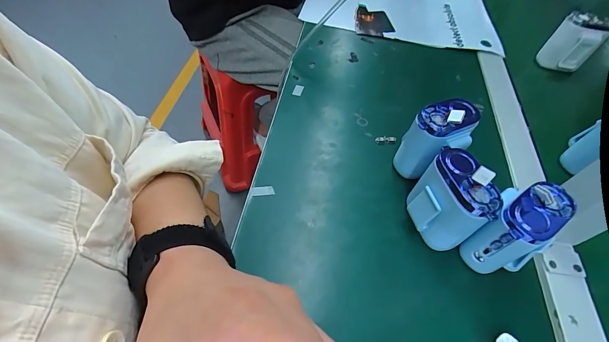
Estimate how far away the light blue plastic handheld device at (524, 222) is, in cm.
28.1
